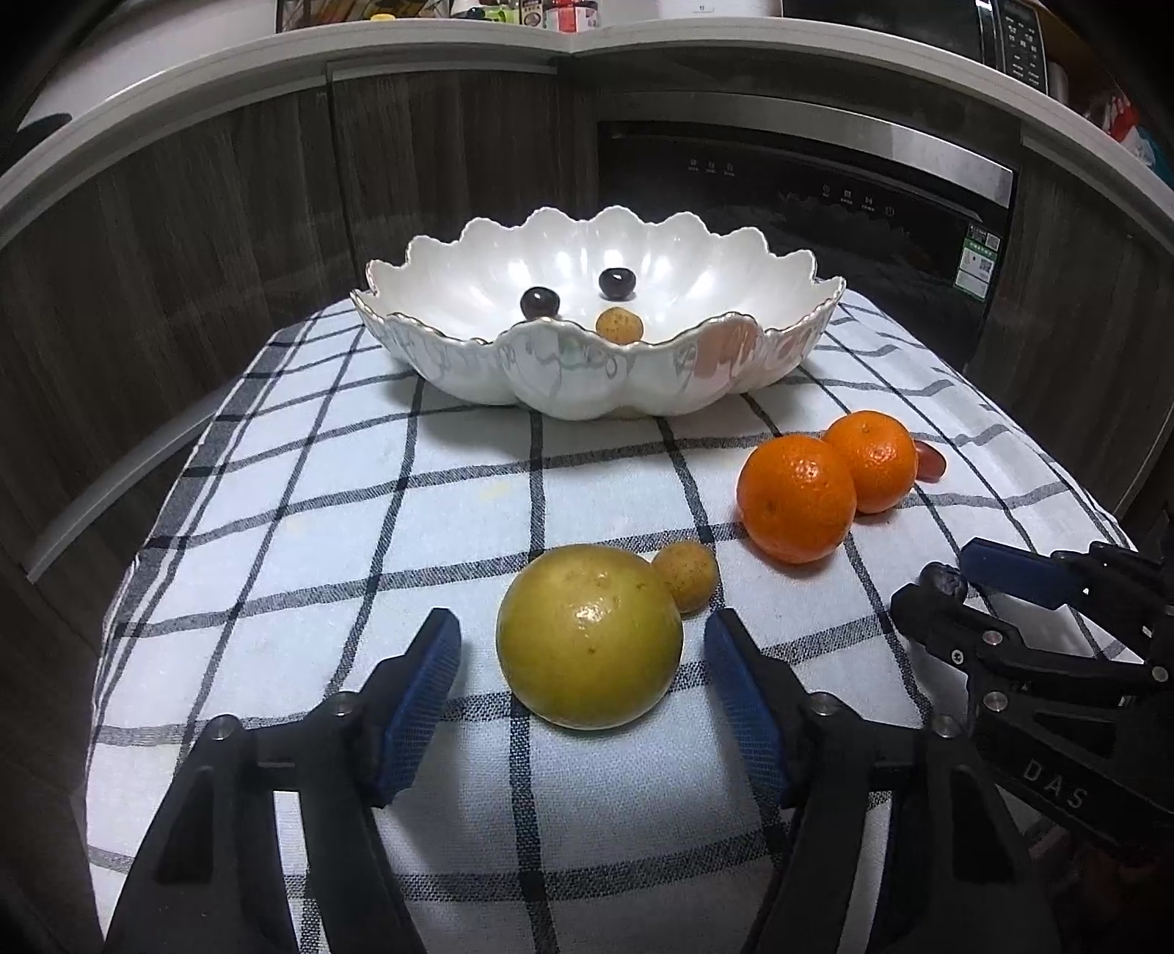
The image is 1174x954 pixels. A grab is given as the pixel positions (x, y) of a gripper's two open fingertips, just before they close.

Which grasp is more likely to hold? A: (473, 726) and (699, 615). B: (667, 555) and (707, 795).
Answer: A

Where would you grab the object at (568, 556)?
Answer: [[467, 660], [711, 659]]

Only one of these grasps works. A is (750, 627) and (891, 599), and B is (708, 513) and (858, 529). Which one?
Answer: B

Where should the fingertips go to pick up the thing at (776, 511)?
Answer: [[707, 489], [865, 561]]

